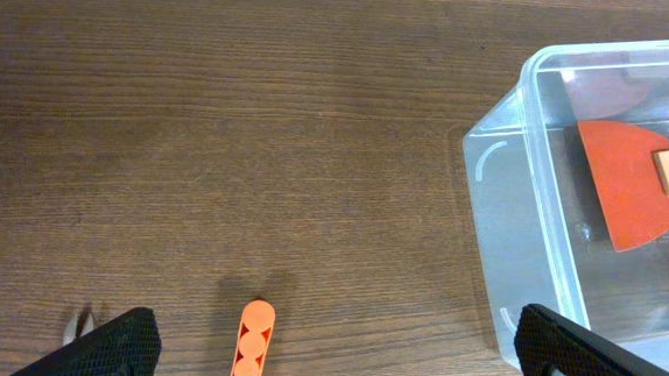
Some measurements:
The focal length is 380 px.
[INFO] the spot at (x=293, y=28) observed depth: 11 inches
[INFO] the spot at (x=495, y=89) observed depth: 12 inches
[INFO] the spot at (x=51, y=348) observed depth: 9 inches
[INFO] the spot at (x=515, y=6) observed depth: 12 inches
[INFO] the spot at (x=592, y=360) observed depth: 3 inches
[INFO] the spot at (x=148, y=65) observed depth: 11 inches
